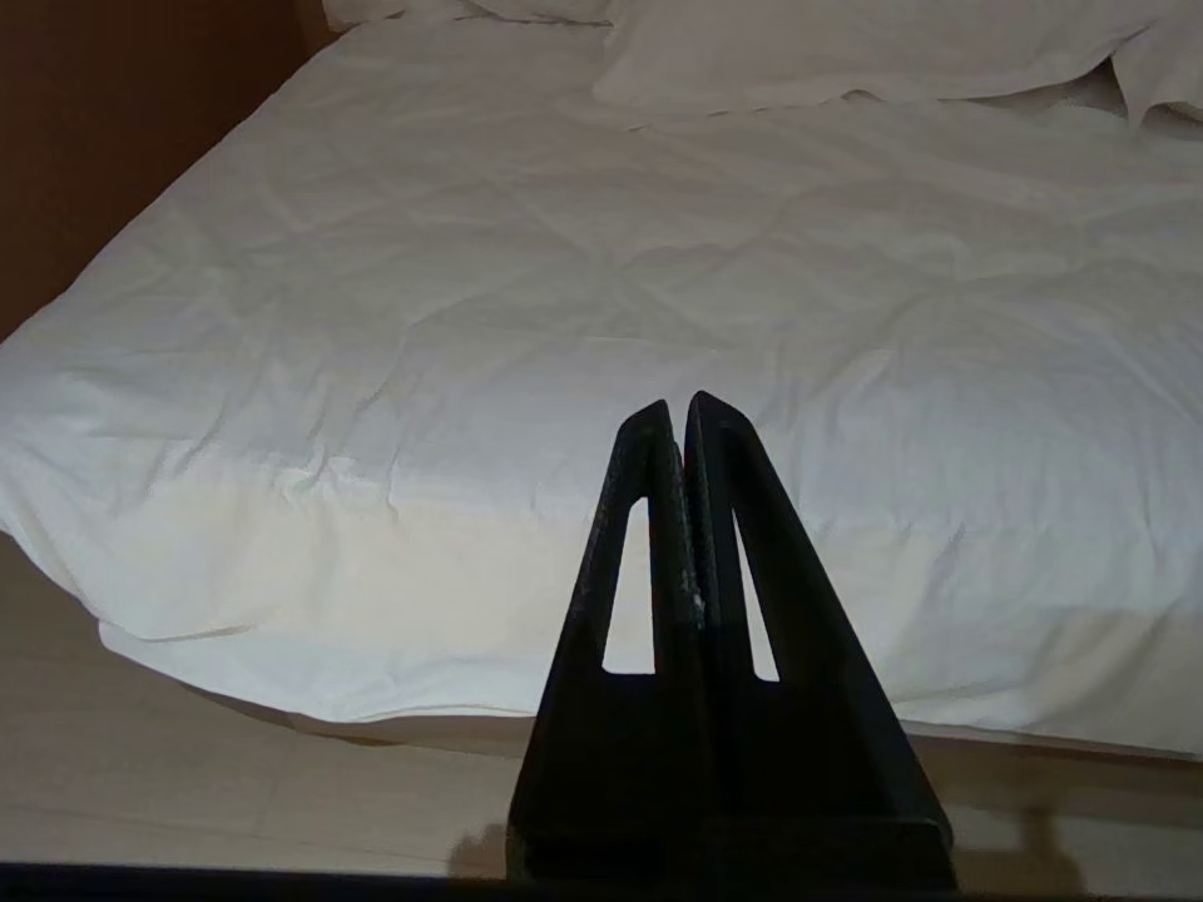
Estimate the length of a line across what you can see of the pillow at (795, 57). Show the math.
Real size ≈ 58.0 cm
Opposite edges: (608, 57), (1105, 57)
Apparent size = 1105 − 608 = 497 px
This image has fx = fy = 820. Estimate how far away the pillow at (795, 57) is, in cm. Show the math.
Depth = focal length × real size ÷ apparent size = 820 × 58.0 ÷ 497 = 95.7 cm
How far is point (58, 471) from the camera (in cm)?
63.1
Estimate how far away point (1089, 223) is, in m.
0.766
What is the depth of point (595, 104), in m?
0.990
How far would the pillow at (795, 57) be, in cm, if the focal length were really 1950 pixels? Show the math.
Depth = focal length × real size ÷ apparent size = 1950 × 58.0 ÷ 497 = 227.6 cm
